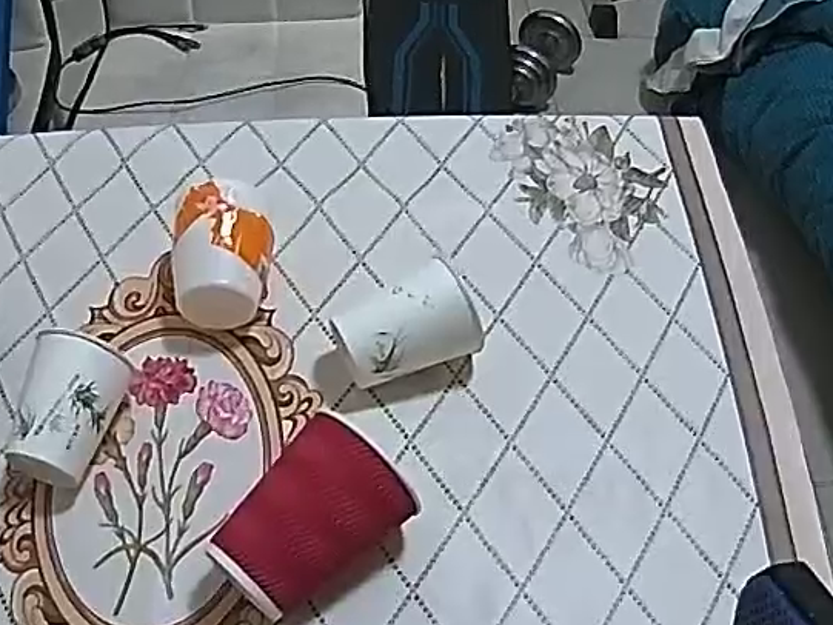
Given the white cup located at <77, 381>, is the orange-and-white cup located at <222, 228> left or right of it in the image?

right

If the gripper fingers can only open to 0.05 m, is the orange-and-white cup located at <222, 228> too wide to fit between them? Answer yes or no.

yes

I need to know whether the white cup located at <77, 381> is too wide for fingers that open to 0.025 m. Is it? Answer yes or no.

yes

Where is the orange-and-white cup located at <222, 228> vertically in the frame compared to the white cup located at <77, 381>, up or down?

up

